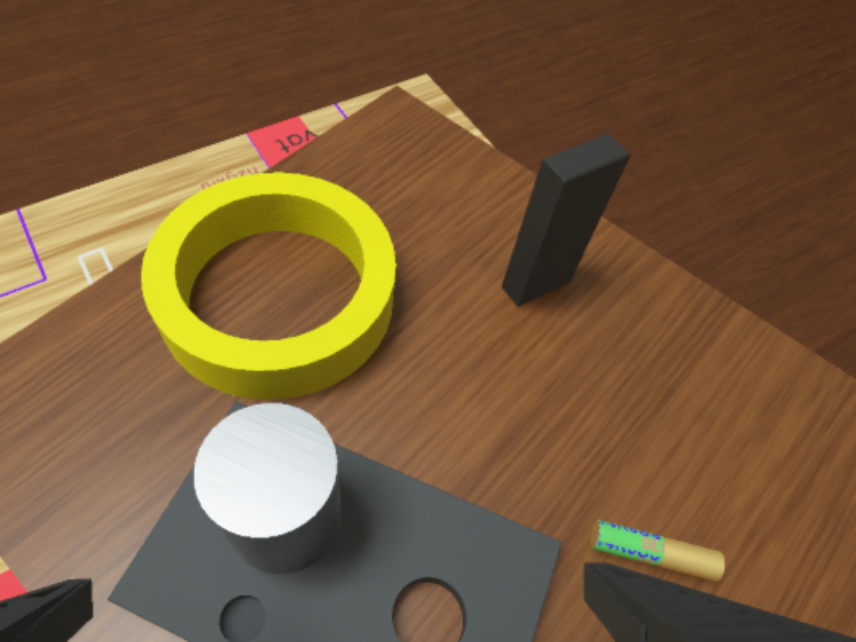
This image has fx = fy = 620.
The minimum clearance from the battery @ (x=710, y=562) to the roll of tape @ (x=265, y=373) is 10.9cm.
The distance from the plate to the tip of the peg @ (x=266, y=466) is 4.8cm.
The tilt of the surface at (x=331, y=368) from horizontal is 90 deg.
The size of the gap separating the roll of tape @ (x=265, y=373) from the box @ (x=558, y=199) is 5.0cm.
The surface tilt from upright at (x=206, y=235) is 0 deg.
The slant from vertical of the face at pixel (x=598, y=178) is 0 deg.
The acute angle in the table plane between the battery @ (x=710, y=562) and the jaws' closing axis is 16 deg.
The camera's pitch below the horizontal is 56 deg.
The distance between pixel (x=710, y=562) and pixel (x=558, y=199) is 13.7cm.
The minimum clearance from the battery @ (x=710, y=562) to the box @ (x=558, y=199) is 9.8cm.
